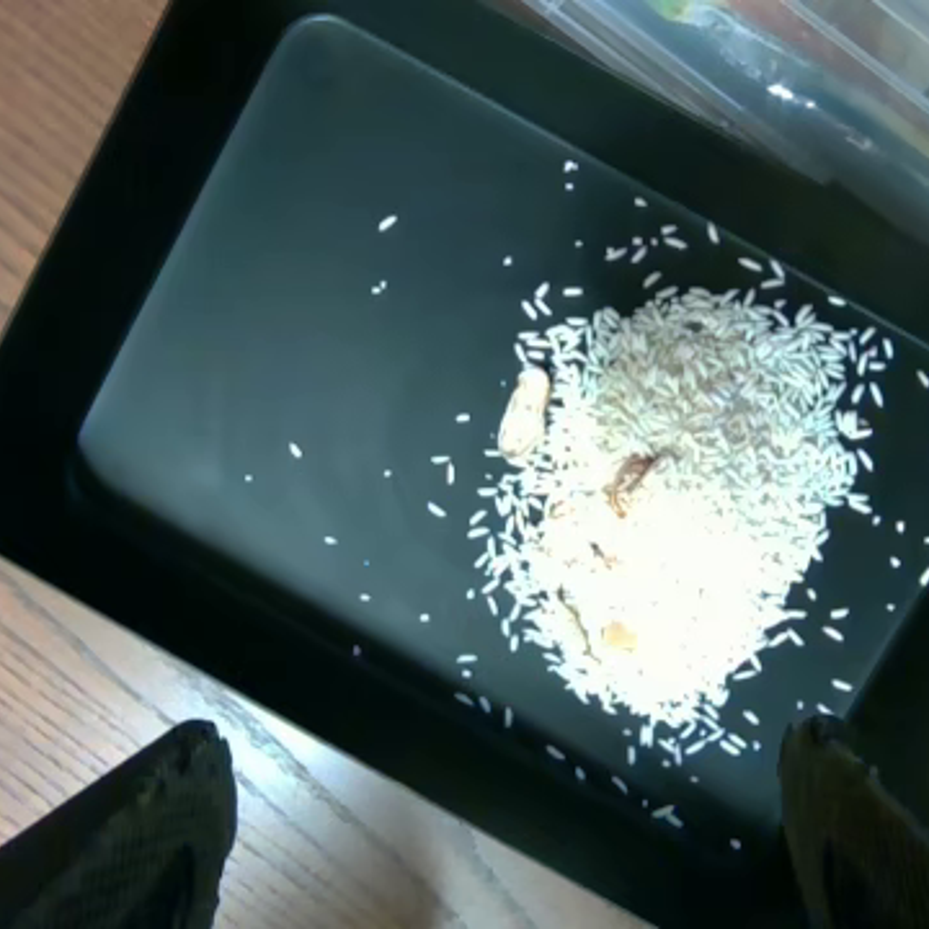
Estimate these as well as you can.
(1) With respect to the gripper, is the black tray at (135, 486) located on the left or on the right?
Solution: left
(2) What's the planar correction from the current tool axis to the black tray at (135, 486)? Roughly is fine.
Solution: 4 in to the left, 2 in down
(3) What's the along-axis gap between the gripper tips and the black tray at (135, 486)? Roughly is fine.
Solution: 6 in
